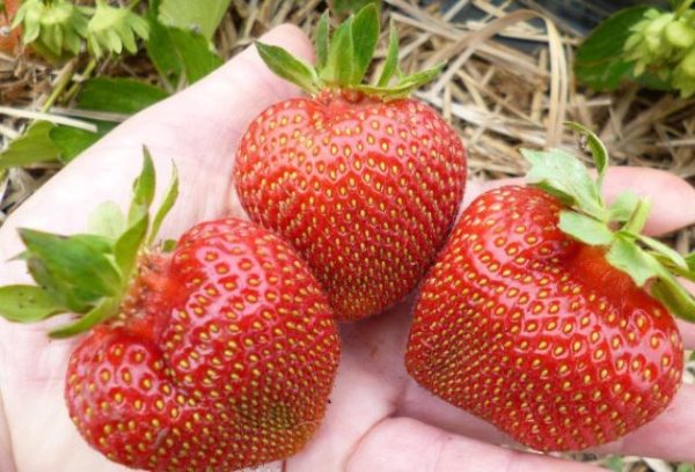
### Before I do anything, I need to know how wide the strawberry at 554,310 is.
A. 285 millimeters B. 162 millimeters C. 53 millimeters D. 92 millimeters
C

### Before I do anything, I need to know how wide the green leaf at 72,266 is. I need it in mm.
12 millimeters

### I'm curious how long the green leaf at 72,266 is.
A. 35 millimeters B. 65 millimeters C. 120 millimeters D. 19 millimeters
D

### Estimate the distance from the camera to the green leaf at 72,266.
A. 47 millimeters B. 470 millimeters C. 102 millimeters D. 219 millimeters
D

### depth of the strawberry at 554,310
A. 517 millimeters B. 2349 millimeters C. 1102 millimeters D. 242 millimeters
D

